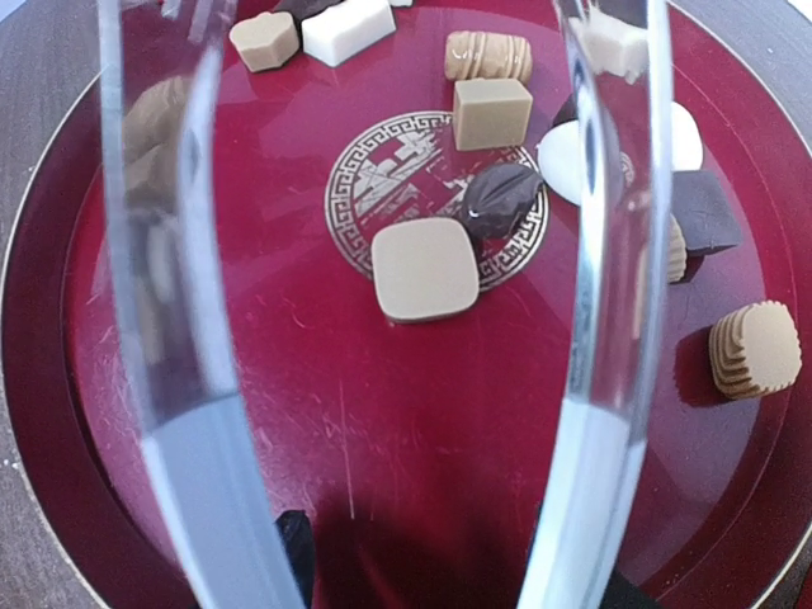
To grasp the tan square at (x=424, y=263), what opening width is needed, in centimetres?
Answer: 2.6 centimetres.
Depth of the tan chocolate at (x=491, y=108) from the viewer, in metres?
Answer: 0.121 metres.
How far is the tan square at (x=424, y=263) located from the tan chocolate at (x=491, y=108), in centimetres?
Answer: 5.4 centimetres.
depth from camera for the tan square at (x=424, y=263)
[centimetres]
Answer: 11.1 centimetres.
